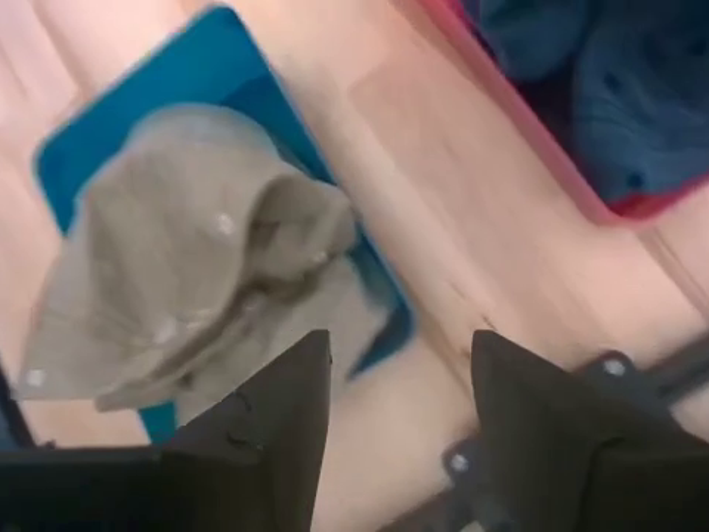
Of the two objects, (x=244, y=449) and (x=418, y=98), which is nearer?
(x=244, y=449)

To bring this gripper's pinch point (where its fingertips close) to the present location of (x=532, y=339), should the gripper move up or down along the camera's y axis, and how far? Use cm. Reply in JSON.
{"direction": "down", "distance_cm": 2.7}

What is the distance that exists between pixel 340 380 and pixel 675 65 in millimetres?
252

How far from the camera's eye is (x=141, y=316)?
0.816 feet

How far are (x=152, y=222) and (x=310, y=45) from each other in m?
0.198

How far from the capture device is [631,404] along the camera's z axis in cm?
25.9

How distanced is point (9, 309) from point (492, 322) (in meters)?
0.415

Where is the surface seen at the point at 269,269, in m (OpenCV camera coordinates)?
(-0.045, 0.002, 0.257)

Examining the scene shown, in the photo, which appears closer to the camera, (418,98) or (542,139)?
(542,139)

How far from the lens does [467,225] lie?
0.323 metres

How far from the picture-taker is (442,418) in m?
0.317

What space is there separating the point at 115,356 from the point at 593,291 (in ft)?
0.912

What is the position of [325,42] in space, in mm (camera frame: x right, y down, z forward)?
(-22, -169, 363)

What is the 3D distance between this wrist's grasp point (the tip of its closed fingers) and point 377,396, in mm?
233

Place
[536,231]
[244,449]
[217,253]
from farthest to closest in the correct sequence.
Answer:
[536,231] > [217,253] > [244,449]

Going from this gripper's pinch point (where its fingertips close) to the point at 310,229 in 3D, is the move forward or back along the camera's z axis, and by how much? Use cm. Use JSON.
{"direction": "forward", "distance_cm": 13.8}

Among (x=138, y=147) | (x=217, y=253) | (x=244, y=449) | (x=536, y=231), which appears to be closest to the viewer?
(x=244, y=449)

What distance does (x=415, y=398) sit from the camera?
0.323 metres

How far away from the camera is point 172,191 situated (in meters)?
0.240

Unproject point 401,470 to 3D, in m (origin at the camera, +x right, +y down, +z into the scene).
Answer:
(0.031, 0.138, 0.322)

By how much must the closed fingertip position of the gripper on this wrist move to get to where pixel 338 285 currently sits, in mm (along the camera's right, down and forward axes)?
(-20, -9, 151)

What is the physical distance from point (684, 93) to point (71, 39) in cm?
48.3

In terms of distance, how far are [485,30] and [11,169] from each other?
0.436 meters

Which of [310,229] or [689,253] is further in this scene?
[689,253]

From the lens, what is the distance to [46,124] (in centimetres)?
43.4

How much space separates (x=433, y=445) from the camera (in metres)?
0.318

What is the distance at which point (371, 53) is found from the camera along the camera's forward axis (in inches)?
13.86
